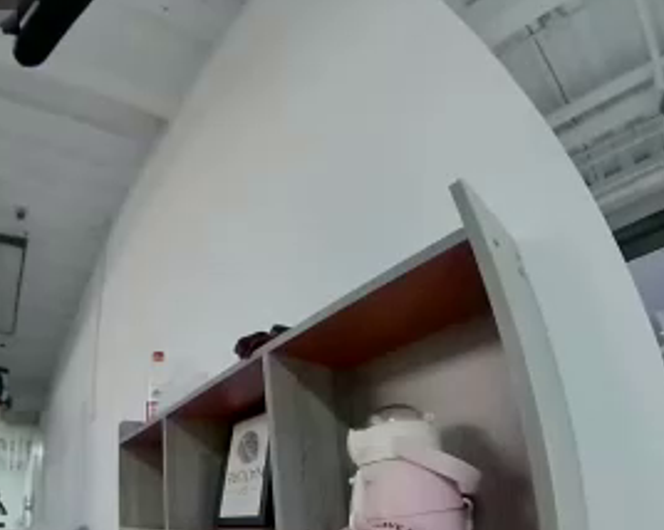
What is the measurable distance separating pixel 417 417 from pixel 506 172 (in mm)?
337

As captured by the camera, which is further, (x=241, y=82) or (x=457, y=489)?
(x=241, y=82)

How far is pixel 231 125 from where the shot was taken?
1287 mm

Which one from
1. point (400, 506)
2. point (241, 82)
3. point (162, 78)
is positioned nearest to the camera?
point (400, 506)

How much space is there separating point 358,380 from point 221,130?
3.734 feet

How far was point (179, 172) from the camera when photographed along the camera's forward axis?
157.7 centimetres

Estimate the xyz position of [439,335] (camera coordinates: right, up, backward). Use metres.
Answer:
(0.130, -0.079, -0.451)

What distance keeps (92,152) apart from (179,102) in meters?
0.668

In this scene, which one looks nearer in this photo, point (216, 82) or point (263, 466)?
point (263, 466)

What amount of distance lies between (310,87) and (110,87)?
1368 mm

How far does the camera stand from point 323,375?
478 mm

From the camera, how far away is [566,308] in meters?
0.385

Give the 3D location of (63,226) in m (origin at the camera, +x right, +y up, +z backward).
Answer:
(-1.853, 0.403, -2.345)

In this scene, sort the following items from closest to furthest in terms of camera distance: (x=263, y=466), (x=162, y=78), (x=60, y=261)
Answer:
(x=263, y=466) → (x=162, y=78) → (x=60, y=261)

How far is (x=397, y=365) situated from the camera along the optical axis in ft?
1.543

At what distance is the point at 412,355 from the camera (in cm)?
46.4

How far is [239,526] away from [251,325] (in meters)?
0.420

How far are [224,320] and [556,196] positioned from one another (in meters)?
0.716

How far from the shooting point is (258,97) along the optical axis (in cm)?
118.5

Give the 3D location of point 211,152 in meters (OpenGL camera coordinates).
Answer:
(-0.404, 0.414, -1.337)

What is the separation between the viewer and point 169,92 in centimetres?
185.1

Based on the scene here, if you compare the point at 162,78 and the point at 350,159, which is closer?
the point at 350,159

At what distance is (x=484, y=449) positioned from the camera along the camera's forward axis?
355 mm
